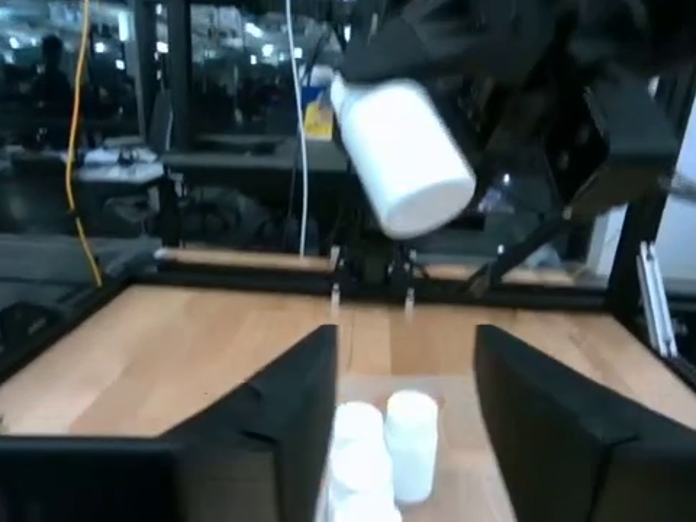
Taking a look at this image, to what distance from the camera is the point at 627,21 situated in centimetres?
22.3

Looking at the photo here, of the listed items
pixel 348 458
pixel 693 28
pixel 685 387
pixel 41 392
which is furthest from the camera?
pixel 685 387

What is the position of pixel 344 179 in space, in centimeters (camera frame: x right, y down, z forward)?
(-0.8, -17.6, 101.2)

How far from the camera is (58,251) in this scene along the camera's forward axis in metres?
3.251

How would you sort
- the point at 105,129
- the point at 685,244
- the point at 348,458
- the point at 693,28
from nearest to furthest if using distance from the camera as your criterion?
the point at 693,28, the point at 348,458, the point at 685,244, the point at 105,129

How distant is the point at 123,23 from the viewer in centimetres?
314.3

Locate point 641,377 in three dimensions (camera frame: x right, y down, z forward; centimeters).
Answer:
(33.5, 13.3, 52.7)

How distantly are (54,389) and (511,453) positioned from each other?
0.497 m

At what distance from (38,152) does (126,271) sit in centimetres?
179.3

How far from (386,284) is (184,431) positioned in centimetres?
65.1

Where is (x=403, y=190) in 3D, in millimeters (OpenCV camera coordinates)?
(21, -26, 175)

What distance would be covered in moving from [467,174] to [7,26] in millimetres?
3973

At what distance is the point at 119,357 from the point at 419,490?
0.360 m

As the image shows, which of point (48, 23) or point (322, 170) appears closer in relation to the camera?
point (322, 170)

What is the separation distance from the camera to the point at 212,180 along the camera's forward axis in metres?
1.039

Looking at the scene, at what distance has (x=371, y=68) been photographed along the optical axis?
192mm

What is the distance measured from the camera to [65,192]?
75.72 inches

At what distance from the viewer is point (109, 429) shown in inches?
15.93

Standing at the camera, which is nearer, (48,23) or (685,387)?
(685,387)

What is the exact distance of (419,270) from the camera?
741mm

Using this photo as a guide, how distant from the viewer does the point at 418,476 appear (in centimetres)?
33.3

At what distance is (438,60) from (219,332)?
472mm

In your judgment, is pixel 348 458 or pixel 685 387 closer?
pixel 348 458
